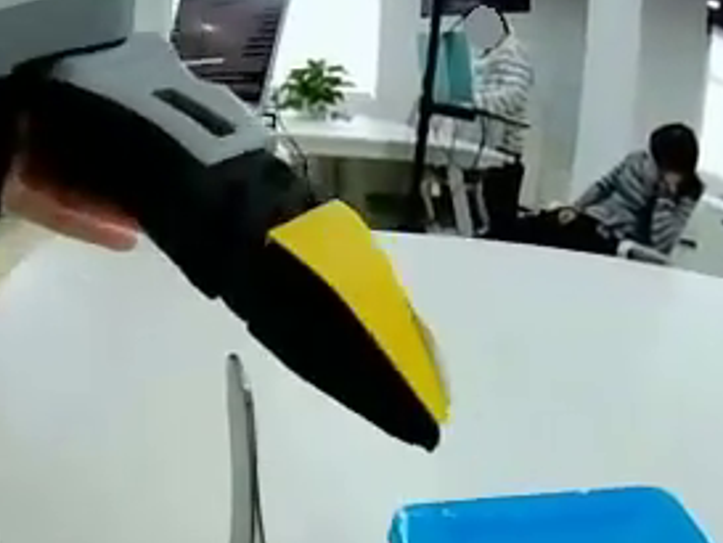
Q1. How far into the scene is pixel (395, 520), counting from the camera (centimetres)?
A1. Approximately 16.0 centimetres

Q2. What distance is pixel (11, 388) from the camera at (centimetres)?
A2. Approximately 29.0 centimetres

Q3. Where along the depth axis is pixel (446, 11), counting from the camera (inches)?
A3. Approximately 71.4 inches

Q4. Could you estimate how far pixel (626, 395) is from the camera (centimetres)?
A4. Approximately 37.9 centimetres

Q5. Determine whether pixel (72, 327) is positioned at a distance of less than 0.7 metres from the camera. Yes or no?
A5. Yes

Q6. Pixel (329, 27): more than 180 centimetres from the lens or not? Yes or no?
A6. Yes

